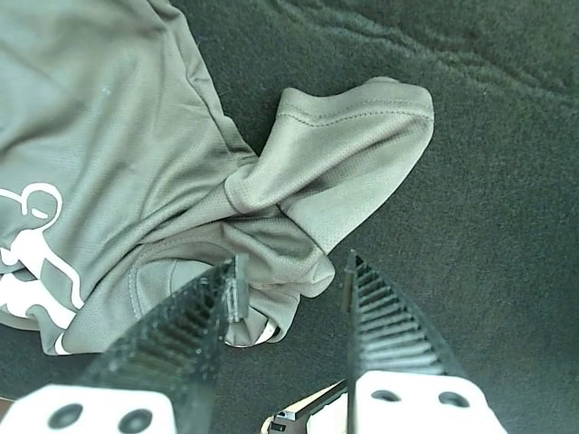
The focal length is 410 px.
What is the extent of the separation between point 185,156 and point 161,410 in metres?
0.158

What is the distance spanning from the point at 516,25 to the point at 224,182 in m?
0.171

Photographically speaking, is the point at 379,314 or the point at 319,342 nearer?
the point at 379,314

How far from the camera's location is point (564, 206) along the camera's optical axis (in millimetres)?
254

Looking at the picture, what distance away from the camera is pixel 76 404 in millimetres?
72

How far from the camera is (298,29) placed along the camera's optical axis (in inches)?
8.24

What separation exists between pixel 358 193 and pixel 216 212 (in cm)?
6.7

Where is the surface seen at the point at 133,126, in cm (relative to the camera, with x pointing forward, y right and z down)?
(21.0, -7.4, -4.4)

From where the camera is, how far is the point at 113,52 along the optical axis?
0.662 ft

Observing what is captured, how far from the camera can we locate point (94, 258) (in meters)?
0.216

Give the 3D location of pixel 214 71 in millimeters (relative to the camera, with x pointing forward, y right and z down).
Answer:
(214, -34, -73)

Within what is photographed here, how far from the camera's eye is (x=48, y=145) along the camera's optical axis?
21.1 cm

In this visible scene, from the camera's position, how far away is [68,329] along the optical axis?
0.218 meters

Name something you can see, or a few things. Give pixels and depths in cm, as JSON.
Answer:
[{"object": "crumpled grey shirt", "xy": [136, 136], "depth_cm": 21.2}]

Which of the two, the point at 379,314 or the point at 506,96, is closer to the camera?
the point at 379,314

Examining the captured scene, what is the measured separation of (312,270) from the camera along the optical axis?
187mm

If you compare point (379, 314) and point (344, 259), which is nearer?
point (379, 314)

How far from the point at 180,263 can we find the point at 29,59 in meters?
0.127
